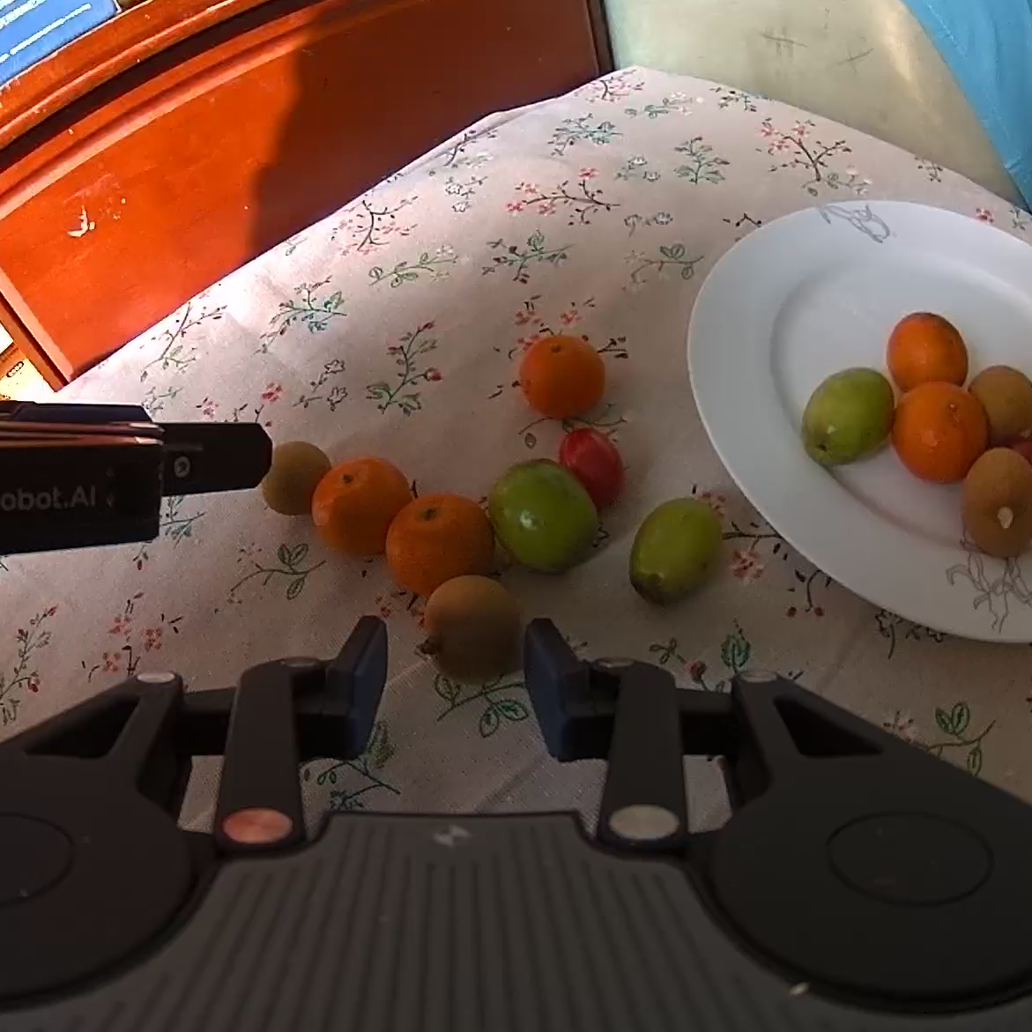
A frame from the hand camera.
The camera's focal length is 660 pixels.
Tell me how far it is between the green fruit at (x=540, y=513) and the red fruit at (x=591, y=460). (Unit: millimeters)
Close to 30 mm.
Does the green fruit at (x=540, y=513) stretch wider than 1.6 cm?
yes
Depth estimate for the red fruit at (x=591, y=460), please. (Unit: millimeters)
The depth is 198 mm.
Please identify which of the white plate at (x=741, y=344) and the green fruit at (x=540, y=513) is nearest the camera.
It looks like the green fruit is nearer.
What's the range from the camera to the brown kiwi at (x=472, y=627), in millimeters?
Depth: 166 mm.
